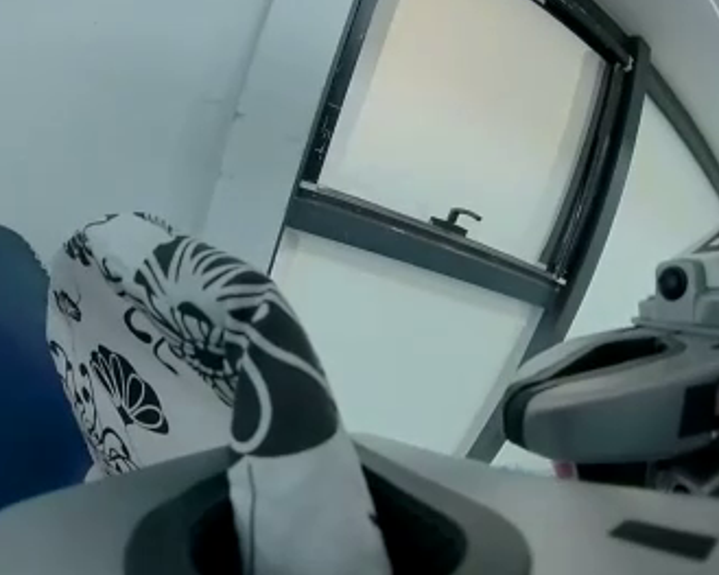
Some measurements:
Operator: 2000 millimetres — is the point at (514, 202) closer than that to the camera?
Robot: Yes
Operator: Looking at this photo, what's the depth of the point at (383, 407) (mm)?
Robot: 998 millimetres
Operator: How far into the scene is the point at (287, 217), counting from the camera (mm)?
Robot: 677 millimetres
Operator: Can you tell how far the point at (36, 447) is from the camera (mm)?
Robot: 233 millimetres
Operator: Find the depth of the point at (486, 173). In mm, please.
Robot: 851 millimetres
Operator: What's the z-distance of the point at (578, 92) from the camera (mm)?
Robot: 854 millimetres
